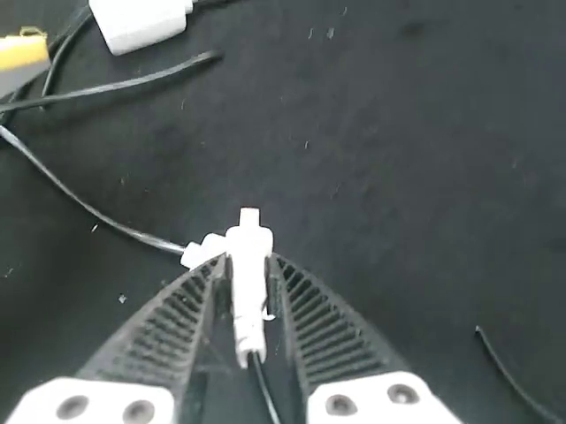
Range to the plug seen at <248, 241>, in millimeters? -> 130mm
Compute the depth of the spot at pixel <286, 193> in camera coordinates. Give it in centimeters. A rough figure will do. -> 23cm
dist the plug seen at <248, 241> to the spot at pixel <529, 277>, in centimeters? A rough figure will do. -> 18cm
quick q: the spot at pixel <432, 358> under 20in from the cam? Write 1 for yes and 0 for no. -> 1
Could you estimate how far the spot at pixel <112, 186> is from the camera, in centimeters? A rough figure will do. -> 22cm
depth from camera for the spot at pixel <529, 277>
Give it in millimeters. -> 227mm
